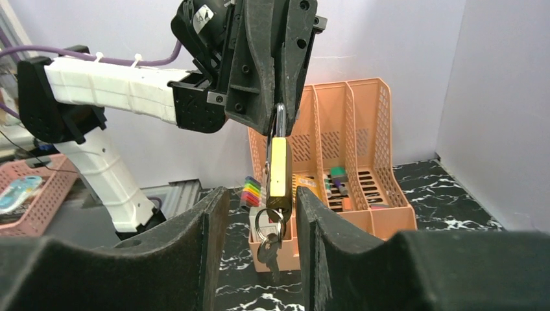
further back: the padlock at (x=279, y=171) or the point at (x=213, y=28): The point at (x=213, y=28).
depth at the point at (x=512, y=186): 0.593 meters.
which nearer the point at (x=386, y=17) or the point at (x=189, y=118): The point at (x=189, y=118).
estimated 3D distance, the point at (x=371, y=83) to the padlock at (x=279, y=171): 0.626 meters.
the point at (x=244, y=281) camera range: 0.563 meters.
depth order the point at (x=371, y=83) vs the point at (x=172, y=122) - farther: The point at (x=371, y=83).
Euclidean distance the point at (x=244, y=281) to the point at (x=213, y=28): 0.474 meters.
